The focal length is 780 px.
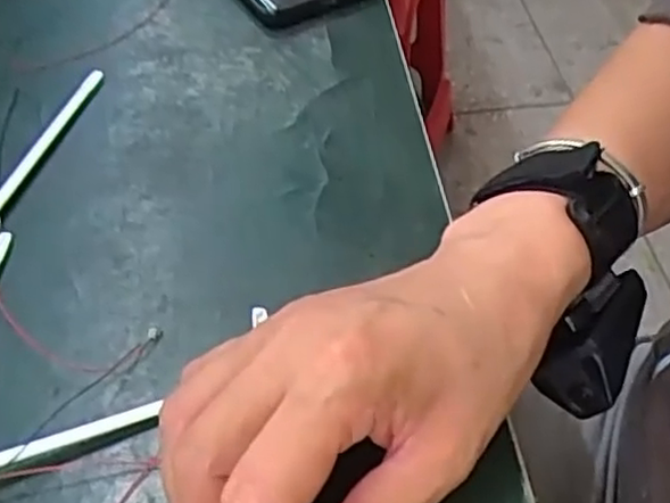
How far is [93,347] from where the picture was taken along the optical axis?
299mm

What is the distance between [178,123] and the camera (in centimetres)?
37.7

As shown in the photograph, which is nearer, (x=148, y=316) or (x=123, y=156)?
(x=148, y=316)

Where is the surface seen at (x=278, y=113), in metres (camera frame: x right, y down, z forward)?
(-0.028, -0.067, 0.379)

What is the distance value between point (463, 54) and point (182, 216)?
1305 mm

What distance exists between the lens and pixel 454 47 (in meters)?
1.556

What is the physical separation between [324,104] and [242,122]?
41 millimetres

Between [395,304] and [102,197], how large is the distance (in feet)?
0.557

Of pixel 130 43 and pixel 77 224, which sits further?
pixel 130 43

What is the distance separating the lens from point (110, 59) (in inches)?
16.07

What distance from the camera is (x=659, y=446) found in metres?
0.340

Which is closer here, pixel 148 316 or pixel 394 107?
pixel 148 316

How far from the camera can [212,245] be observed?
328 mm

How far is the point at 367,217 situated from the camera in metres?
0.338

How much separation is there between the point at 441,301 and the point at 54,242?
175 millimetres

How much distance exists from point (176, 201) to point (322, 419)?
166 millimetres

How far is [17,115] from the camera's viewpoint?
15.13 inches

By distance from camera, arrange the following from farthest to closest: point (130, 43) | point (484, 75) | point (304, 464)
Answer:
point (484, 75), point (130, 43), point (304, 464)

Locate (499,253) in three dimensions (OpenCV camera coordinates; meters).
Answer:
(0.056, 0.001, 0.264)

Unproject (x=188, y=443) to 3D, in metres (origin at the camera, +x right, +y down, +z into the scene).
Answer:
(-0.040, 0.053, 0.224)

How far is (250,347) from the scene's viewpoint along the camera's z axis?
24.0 centimetres

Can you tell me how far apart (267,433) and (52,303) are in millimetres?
138

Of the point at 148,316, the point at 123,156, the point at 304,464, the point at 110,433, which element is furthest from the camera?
the point at 123,156
